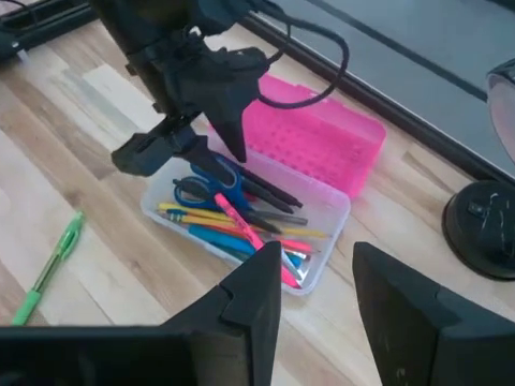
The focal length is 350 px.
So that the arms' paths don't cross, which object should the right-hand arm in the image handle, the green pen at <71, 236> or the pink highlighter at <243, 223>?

The pink highlighter

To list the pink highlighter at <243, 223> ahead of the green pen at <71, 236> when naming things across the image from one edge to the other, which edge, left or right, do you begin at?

Right

